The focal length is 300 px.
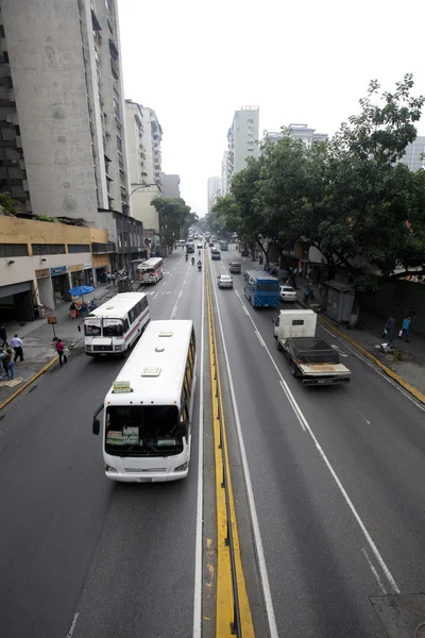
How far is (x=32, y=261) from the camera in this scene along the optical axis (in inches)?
916

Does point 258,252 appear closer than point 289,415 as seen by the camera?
No

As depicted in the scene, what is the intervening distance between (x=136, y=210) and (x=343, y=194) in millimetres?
69080

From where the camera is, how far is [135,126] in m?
73.3

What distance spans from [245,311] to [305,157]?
12865 millimetres

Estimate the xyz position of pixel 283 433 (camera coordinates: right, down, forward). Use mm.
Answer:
(2293, 3707, 9766)

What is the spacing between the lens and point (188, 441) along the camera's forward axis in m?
7.54

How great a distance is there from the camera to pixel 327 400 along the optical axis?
11797 mm

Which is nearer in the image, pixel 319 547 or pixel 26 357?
pixel 319 547

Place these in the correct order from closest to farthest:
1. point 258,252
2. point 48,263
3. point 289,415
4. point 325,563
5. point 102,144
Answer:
point 325,563, point 289,415, point 48,263, point 102,144, point 258,252

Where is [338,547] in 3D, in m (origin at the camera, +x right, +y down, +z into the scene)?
(2.54, 4.59, 6.06)

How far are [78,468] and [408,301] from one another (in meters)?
21.5

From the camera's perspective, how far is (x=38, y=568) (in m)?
5.68

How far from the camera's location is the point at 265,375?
13.9m

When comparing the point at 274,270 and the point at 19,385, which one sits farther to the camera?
the point at 274,270

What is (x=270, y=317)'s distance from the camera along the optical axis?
24.3m

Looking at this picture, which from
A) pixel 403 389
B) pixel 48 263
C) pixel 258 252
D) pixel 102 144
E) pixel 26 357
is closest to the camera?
pixel 403 389

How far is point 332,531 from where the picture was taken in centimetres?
641

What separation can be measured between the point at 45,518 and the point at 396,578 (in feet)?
23.8

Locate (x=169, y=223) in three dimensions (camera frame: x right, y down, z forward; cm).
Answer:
(-1136, -2510, 7944)

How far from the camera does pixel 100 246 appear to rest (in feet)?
125

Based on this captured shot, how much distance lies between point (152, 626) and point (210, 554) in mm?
1495

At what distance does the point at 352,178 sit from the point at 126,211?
45566 mm
